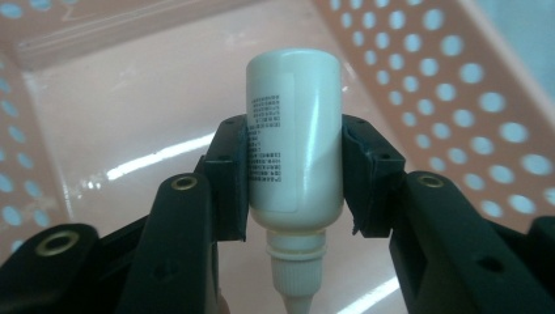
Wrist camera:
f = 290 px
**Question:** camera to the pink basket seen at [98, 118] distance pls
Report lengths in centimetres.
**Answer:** 16.8cm

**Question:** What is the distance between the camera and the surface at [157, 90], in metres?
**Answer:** 0.176m

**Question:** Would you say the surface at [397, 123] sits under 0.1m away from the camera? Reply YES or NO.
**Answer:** NO

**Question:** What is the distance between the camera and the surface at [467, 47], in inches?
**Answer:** 4.7in

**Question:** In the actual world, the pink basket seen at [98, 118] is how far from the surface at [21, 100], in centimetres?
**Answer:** 3.9cm

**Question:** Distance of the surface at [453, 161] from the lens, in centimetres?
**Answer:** 14.9cm

